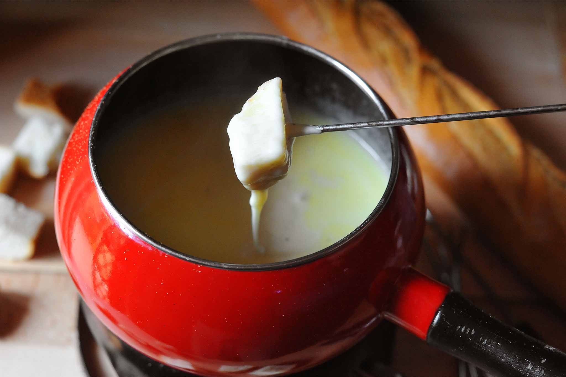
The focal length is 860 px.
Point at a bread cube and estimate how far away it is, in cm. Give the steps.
Pixel: (261, 137)
Opposite edges: (256, 189), (268, 81)
Apparent size = √((268 - 256)² + (189 - 81)²) = 109 px
True size ≈ 5.1 cm
Distance from the camera = focal length × true size / apparent size = 860 × 5.1 / 109 = 40.2 cm
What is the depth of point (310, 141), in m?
0.513
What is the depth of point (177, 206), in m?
0.470
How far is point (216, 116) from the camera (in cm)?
52.0
